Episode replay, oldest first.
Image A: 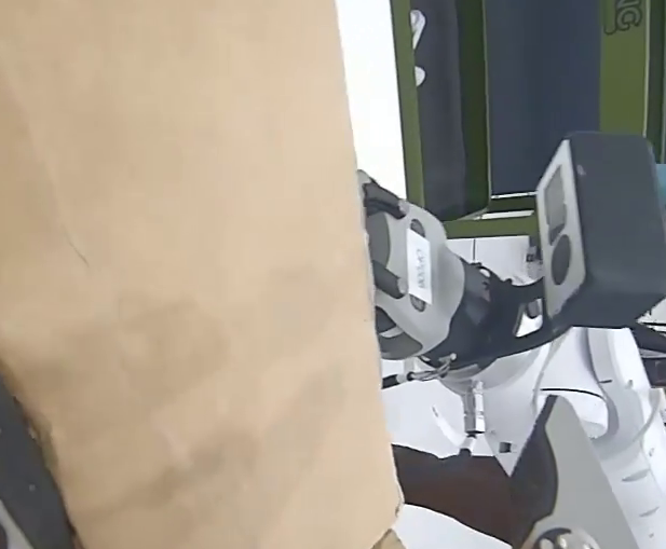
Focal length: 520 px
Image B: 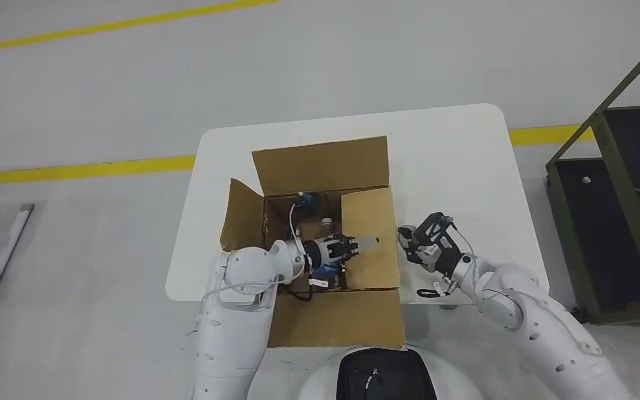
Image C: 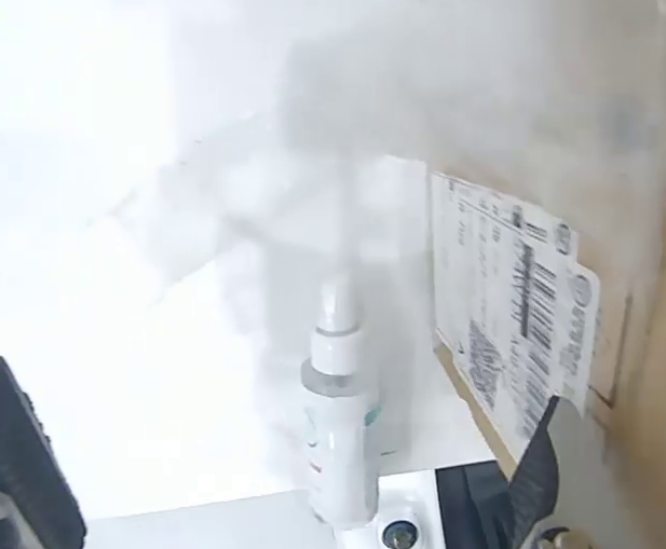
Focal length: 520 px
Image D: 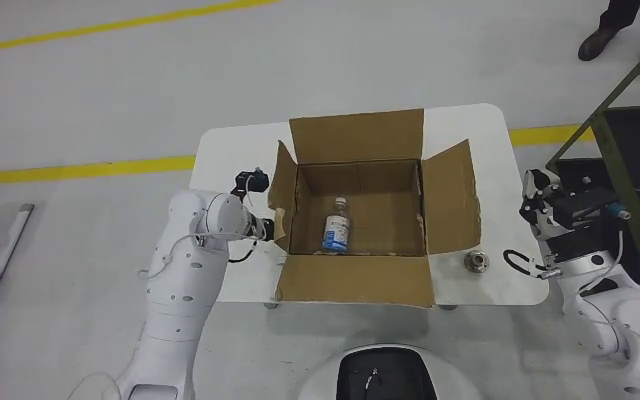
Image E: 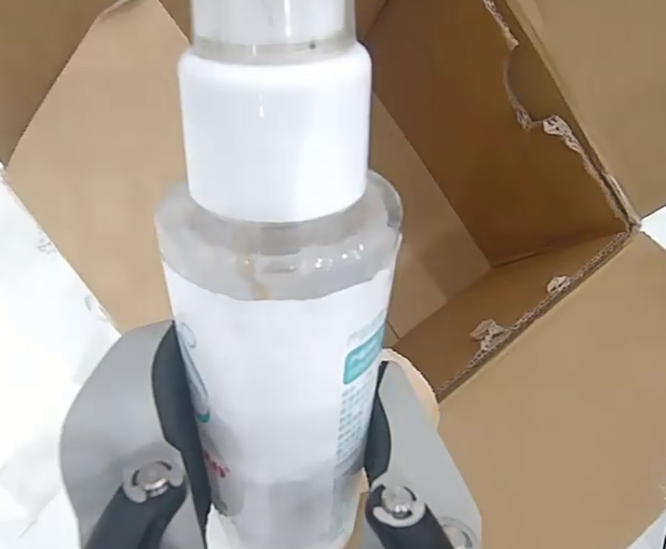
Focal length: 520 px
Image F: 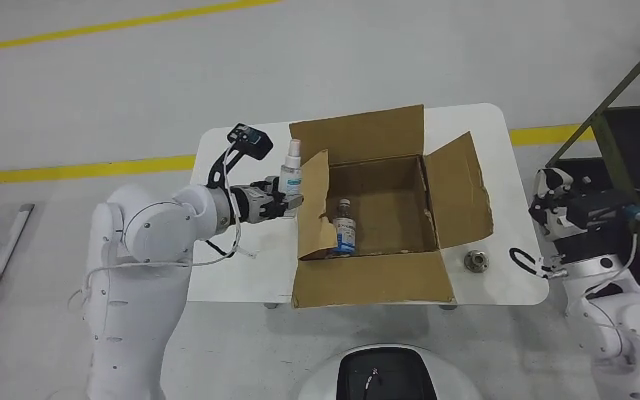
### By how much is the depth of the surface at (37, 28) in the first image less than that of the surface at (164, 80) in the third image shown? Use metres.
0.114 metres

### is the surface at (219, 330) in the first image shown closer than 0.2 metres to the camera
Yep

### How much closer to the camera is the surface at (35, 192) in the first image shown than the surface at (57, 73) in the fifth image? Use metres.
0.140 metres

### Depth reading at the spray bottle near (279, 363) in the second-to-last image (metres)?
0.086 metres

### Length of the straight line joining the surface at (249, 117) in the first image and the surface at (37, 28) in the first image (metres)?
0.050 metres

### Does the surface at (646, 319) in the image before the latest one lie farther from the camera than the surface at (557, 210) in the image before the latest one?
Nope

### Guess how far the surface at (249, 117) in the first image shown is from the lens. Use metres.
0.137 metres

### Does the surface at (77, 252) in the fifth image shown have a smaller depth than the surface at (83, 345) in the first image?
Nope

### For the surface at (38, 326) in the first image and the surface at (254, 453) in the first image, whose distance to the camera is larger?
The surface at (254, 453) in the first image

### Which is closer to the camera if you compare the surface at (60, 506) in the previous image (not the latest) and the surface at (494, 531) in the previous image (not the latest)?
The surface at (494, 531) in the previous image (not the latest)

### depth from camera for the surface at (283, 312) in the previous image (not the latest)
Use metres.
0.080 metres

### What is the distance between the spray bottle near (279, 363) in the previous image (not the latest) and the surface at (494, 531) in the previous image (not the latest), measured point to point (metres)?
0.224 metres

